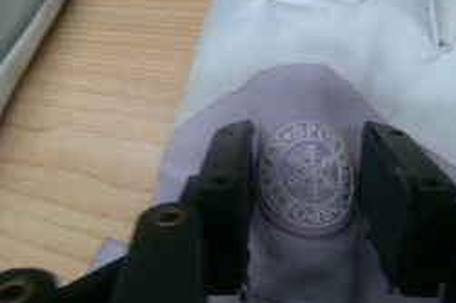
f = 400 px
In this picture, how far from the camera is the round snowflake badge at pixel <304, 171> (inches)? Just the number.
3.8

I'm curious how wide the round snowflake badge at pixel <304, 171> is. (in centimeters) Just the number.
2.3

